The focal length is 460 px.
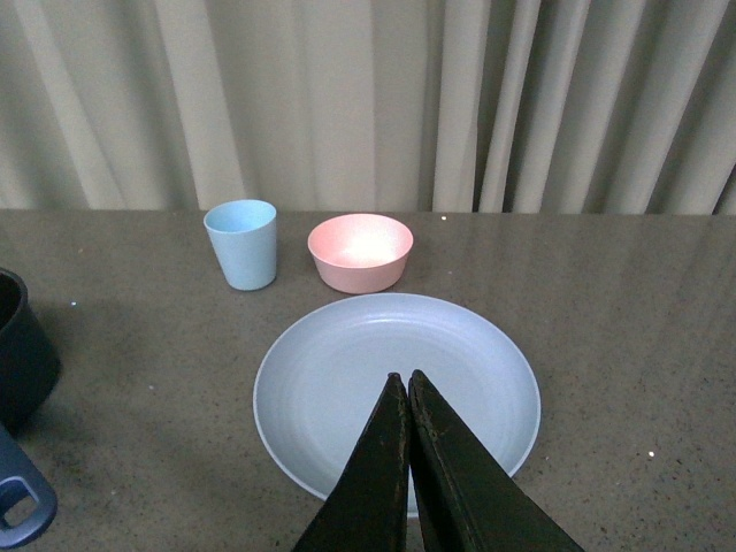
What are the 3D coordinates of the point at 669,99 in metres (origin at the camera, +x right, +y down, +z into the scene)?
(0.382, -0.230, 0.574)

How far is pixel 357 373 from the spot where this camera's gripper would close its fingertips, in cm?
31.0

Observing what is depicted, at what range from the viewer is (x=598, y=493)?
319 mm

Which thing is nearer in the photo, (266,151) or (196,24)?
(196,24)

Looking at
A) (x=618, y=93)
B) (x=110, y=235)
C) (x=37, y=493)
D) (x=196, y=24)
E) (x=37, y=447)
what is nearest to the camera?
(x=37, y=493)

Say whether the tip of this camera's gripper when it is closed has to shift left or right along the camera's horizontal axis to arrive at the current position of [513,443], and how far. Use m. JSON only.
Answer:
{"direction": "right", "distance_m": 0.098}

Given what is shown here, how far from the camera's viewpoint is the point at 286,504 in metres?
0.314

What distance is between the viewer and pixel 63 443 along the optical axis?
1.167ft

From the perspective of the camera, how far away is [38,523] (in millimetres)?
213

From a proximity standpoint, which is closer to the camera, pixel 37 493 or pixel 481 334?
pixel 37 493

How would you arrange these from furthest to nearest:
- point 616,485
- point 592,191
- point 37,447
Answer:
point 592,191 > point 37,447 > point 616,485

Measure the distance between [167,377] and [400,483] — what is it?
39.7 centimetres

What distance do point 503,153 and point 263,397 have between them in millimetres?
455

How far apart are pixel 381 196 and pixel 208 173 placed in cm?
25.1

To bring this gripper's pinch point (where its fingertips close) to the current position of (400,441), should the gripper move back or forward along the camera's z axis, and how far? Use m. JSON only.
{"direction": "back", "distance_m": 0.024}

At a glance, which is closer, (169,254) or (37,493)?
(37,493)

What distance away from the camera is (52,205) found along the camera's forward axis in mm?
729

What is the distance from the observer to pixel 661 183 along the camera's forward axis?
66.5 cm

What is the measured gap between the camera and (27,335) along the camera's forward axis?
373 mm

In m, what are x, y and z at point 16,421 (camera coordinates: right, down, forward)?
(-0.282, 0.113, 0.364)

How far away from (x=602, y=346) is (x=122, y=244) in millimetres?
593

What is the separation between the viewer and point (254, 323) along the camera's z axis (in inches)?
18.67

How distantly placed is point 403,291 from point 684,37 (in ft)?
1.482

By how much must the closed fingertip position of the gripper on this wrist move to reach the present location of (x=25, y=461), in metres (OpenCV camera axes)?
(-0.191, 0.074, 0.142)

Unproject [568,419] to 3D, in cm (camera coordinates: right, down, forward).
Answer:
(16.4, 11.3, 37.2)

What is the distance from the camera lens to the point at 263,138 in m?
0.646

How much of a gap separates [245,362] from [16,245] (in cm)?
42.1
